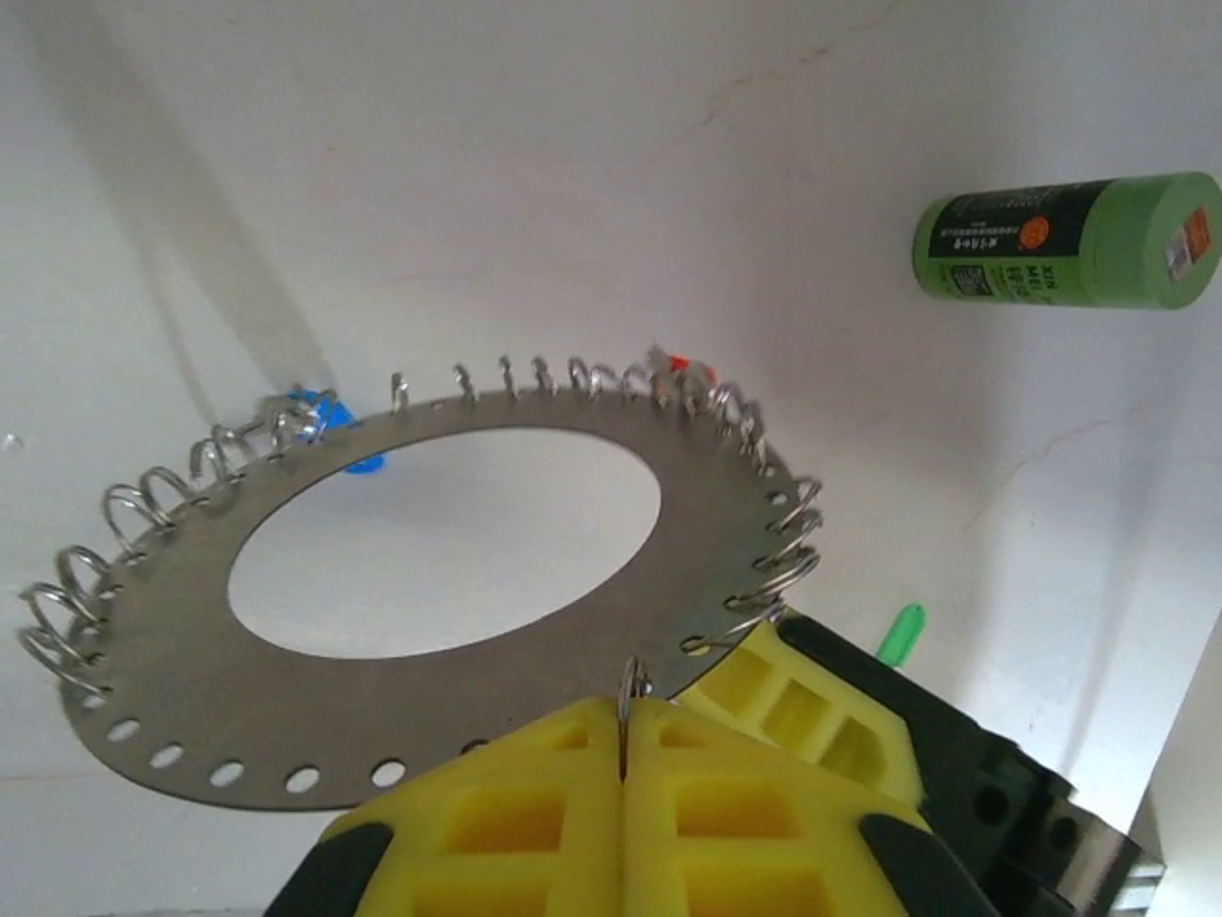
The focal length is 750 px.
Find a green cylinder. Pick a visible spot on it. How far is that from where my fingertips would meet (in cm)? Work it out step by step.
Where the fingertips would meet: pixel (624, 737), depth: about 9.4 cm
Green cylinder: pixel (1127, 243), depth: about 26.9 cm
Ahead = object depth - fingertip depth = 26.9 - 9.4 = 17.5 cm
Right of the fingertips: about 18.5 cm
Down from the fingertips: about -11.2 cm
Total distance = sqrt(ahead^2 + right^2 + down^2) = sqrt(17.5^2 + 18.5^2 + (-11.2)^2) = 27.8 cm
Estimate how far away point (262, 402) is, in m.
0.249
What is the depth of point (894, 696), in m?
0.128
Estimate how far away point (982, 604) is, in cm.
43.9
